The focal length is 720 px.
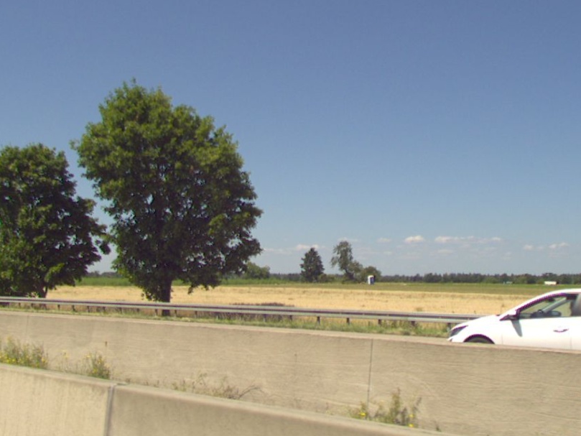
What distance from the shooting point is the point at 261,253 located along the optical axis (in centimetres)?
4034

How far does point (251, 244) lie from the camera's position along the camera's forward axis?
39.3 metres

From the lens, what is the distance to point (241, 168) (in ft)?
128

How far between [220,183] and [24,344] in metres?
29.1

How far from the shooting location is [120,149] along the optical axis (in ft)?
115

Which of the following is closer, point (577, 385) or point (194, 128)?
point (577, 385)

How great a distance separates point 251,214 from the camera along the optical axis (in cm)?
3859

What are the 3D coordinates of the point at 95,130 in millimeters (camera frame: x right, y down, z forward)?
(-9872, -4281, 35921)

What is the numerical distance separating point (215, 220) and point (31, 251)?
621 inches

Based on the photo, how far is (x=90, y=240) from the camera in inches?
1831

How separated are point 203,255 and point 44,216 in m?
12.3

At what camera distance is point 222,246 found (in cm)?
3686

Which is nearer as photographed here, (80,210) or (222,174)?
(222,174)

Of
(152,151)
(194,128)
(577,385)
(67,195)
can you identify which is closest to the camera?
(577,385)

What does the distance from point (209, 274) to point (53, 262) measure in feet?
44.7

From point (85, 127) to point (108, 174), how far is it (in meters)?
2.50

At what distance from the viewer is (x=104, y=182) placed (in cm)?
3589

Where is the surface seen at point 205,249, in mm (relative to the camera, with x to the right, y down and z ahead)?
(-5133, 1821, 42597)

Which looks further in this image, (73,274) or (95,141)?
(73,274)

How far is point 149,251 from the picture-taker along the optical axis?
3704 cm

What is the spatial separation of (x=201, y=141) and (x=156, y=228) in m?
4.94

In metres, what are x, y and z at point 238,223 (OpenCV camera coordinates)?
(-2.69, 0.26, 36.25)

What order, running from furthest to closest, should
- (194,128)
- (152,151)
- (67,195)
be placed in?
(67,195), (194,128), (152,151)
